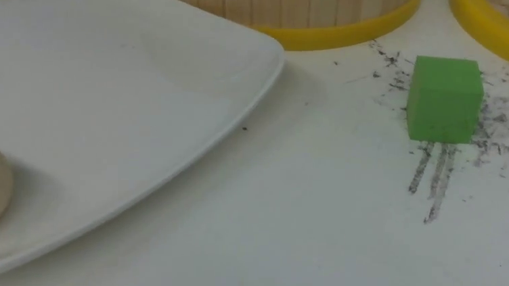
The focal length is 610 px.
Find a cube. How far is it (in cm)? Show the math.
Pixel: (445, 95)
Endpoints: (441, 142), (449, 58)
Size in pixels = √((449 - 441)² + (142 - 58)²) = 84 px
Actual size ≈ 4.7 cm
Depth = focal length · actual size / size in pixels = 610 · 4.7 / 84 = 34.1 cm
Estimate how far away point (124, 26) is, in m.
0.399
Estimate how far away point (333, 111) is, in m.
0.362
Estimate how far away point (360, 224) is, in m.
0.297
